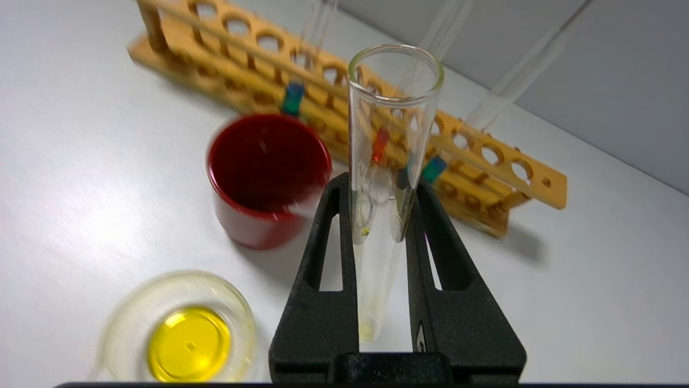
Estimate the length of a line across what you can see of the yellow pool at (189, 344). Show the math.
True size ≈ 5.6 cm
Edge pixels: (148, 344), (231, 344)
Apparent size = 231 − 148 = 83 px
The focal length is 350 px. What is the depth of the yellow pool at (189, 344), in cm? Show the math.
Depth = focal length × true size ÷ apparent size = 350 × 5.6 ÷ 83 = 23.6 cm
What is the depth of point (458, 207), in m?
0.36
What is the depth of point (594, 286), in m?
0.38
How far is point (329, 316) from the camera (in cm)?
8.9
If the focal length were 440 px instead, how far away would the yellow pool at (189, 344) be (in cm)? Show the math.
Depth = focal length × true size ÷ apparent size = 440 × 5.6 ÷ 83 = 29.7 cm
